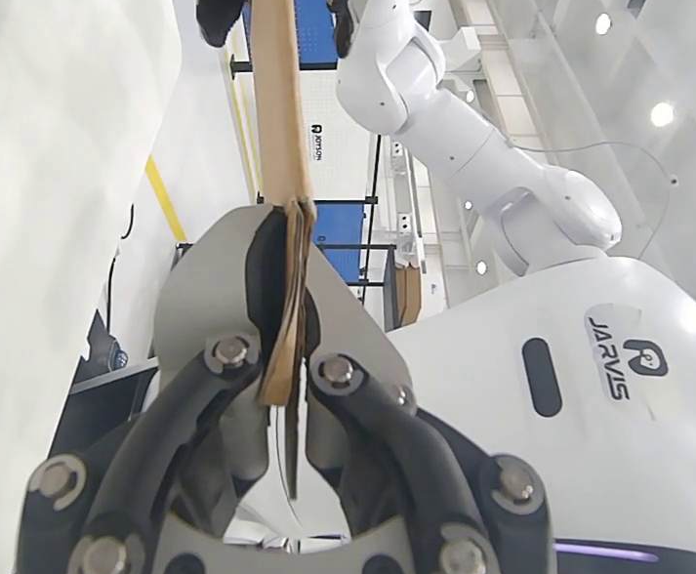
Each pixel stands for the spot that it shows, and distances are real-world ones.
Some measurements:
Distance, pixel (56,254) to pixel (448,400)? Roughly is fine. Roughly 36 cm
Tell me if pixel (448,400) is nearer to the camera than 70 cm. Yes
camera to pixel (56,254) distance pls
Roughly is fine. Roughly 34 cm
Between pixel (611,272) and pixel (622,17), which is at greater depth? Pixel (622,17)
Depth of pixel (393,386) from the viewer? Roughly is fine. Roughly 9 cm
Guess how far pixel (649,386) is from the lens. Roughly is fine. Roughly 39 cm
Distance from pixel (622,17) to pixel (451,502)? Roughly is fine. Roughly 576 cm
